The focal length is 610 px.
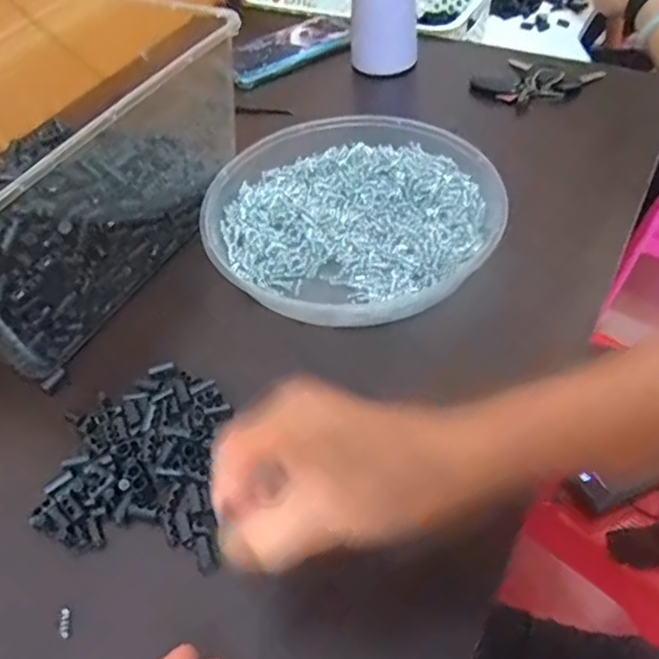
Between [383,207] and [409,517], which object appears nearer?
[409,517]

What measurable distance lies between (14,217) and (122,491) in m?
0.183

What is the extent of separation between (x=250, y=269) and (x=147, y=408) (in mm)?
139

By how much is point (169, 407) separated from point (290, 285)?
5.25 inches

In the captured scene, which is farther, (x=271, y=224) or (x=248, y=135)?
(x=248, y=135)

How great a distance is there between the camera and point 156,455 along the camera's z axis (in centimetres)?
37.2

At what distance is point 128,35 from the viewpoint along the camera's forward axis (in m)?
0.706

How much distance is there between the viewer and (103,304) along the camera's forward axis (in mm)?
454

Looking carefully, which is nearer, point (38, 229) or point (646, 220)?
point (38, 229)

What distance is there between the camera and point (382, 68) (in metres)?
0.679

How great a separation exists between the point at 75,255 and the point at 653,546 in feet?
1.902

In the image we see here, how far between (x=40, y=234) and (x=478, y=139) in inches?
18.66

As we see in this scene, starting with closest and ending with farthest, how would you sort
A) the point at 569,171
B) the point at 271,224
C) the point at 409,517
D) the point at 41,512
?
the point at 409,517 → the point at 41,512 → the point at 271,224 → the point at 569,171

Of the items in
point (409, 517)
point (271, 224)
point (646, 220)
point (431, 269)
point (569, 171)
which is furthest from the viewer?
point (646, 220)

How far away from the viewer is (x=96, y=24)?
0.683 meters

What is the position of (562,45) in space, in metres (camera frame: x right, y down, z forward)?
(0.357, -0.436, 0.936)

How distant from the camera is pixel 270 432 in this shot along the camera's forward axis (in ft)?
0.828

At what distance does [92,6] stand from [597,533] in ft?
2.534

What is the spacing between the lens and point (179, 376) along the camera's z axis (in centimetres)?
41.8

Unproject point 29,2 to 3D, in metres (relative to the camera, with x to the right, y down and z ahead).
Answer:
(-0.314, -0.341, 0.636)

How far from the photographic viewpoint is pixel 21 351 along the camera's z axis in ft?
1.336

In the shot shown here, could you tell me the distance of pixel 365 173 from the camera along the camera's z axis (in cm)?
53.7

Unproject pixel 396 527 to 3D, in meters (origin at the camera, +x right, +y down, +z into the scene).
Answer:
(0.027, 0.078, 0.240)
